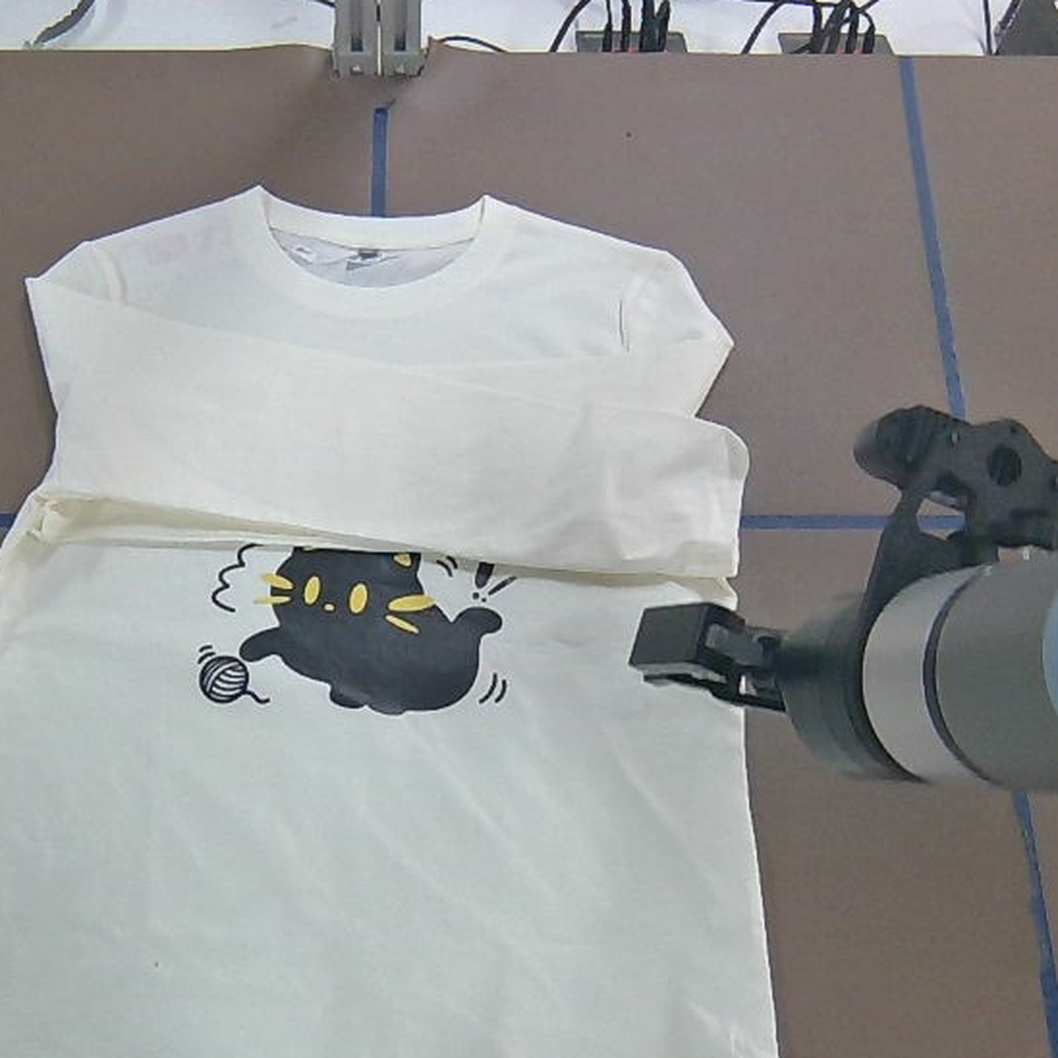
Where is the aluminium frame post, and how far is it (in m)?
(377, 33), 0.992 m
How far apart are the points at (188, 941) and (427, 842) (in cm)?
15.4
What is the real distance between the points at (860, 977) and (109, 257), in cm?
70.0
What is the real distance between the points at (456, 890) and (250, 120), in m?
0.61
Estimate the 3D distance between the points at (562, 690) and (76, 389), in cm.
37.9
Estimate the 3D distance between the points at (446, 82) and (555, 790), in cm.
56.3
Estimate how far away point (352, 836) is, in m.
0.82
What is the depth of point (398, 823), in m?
0.82
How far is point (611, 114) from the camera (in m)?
1.02
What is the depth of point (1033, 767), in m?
0.41
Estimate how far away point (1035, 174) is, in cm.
100.4
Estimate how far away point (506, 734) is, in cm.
84.3
